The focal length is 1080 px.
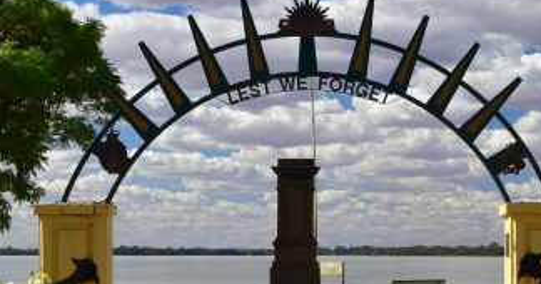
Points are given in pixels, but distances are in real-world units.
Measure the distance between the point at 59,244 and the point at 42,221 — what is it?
32 cm

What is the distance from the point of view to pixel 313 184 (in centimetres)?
3663

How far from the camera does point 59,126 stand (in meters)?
31.7

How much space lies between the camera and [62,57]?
102 ft

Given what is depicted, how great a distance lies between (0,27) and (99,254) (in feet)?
66.6

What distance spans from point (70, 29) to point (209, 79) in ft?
63.4

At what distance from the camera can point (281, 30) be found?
1275 cm

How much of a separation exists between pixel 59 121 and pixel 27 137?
1448 millimetres

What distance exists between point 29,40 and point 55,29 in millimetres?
993

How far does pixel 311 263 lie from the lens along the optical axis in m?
35.8

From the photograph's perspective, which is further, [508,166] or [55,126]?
[55,126]

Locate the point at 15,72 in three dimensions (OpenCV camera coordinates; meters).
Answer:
(-6.68, -1.81, 28.59)

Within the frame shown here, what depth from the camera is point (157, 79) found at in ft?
42.3

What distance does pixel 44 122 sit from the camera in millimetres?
31053

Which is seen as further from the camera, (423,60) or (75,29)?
(75,29)

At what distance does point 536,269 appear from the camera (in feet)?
39.2

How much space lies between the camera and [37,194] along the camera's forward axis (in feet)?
106

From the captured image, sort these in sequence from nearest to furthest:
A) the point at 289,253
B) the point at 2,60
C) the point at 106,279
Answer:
1. the point at 106,279
2. the point at 2,60
3. the point at 289,253

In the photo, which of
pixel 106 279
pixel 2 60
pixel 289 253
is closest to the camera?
pixel 106 279

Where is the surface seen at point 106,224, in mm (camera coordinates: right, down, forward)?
(-1835, 924, 12059)

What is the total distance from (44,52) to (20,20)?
42.6 inches

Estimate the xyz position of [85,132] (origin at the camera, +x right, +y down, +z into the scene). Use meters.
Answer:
(-5.43, -0.27, 31.95)

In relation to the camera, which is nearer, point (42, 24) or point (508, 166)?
point (508, 166)
